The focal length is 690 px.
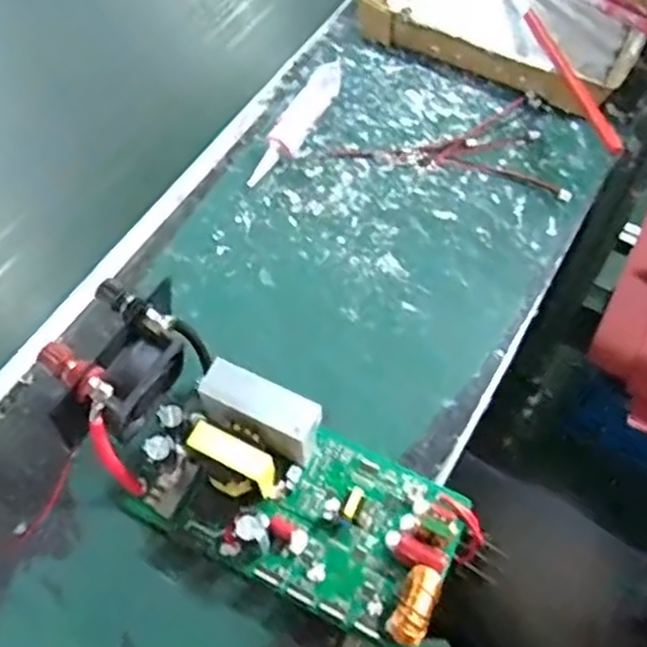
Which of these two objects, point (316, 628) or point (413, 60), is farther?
point (413, 60)

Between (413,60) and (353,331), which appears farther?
(413,60)

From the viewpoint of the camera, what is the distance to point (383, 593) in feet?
1.336

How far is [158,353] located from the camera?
41.0 cm

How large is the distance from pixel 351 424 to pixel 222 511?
9.5 cm

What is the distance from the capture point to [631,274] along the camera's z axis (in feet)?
3.458

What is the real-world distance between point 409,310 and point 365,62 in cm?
26.0

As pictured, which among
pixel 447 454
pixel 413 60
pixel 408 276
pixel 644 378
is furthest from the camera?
pixel 644 378

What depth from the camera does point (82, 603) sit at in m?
0.414

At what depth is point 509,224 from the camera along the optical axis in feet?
1.722

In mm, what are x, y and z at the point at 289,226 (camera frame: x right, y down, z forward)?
(-26, -76, 527)

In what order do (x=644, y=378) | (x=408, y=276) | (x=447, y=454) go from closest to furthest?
(x=447, y=454)
(x=408, y=276)
(x=644, y=378)

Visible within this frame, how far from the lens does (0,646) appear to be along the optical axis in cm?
40.4

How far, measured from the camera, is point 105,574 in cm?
42.1

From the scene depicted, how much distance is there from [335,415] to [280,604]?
0.374 ft

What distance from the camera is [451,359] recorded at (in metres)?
0.474

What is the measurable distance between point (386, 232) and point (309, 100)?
141 mm

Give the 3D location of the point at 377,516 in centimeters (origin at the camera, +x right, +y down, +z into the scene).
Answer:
(3.2, 11.3, 42.7)

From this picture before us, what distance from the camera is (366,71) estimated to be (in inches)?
23.93

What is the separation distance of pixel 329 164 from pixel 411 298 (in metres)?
0.139

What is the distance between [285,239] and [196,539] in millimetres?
219

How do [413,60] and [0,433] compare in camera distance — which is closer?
[0,433]

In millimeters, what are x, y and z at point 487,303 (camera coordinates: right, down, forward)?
(115, -16, 491)
